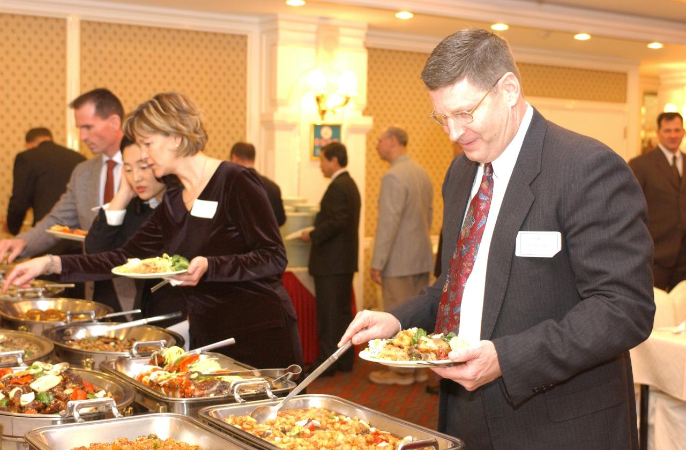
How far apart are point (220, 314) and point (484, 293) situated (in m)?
1.16

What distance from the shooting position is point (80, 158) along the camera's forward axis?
5.13 m

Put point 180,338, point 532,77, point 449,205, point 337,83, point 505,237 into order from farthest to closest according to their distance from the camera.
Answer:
point 532,77, point 337,83, point 180,338, point 449,205, point 505,237

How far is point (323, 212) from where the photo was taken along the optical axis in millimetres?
5070

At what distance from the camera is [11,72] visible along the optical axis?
217 inches

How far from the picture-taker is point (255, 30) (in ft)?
20.6

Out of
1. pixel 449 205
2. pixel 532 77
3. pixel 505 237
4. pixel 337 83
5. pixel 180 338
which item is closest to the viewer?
pixel 505 237

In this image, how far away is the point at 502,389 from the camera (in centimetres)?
145

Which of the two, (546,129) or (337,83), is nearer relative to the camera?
(546,129)

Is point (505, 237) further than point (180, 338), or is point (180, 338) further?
point (180, 338)

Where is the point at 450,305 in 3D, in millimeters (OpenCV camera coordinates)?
(213, 159, 1532)

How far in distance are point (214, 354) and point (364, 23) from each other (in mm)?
4754

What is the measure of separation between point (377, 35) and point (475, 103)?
5621 millimetres

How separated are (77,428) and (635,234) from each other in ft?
3.58

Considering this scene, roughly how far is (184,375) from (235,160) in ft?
11.7

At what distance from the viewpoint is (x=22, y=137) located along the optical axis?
563cm

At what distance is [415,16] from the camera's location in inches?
239

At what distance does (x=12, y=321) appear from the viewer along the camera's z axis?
100.0 inches

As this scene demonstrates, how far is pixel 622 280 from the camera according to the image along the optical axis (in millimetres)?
1311

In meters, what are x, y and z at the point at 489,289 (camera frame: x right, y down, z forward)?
(0.27, 0.12, 1.44)

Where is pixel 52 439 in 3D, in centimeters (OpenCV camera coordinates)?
(-55, 40, 145)

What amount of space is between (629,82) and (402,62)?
9.49 ft

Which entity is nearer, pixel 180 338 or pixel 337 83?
pixel 180 338
